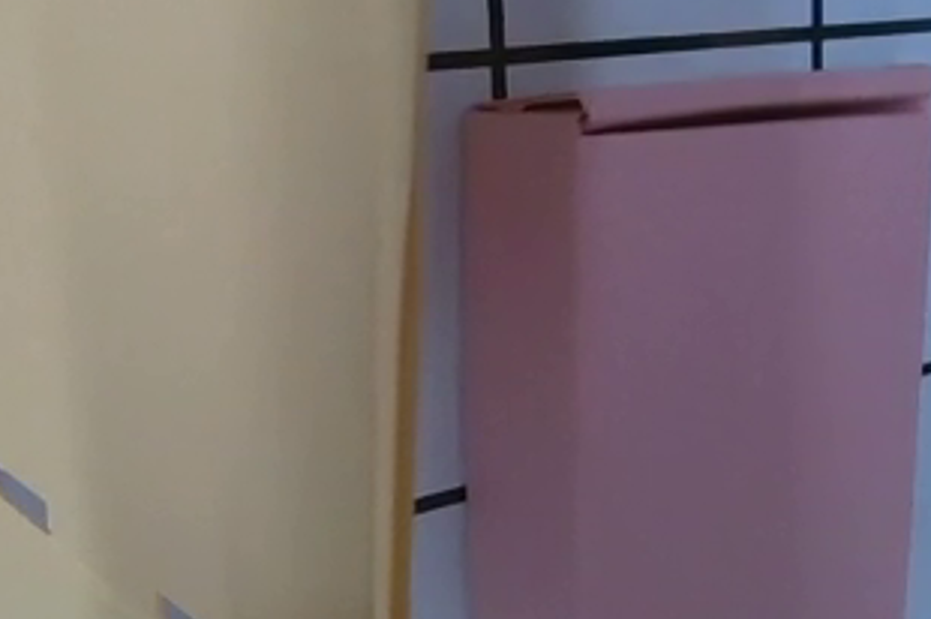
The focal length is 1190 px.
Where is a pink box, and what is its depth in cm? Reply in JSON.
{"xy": [695, 256], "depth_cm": 24.5}
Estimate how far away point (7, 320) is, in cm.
14.7
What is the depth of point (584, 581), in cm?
24.5
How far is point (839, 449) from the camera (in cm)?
27.4
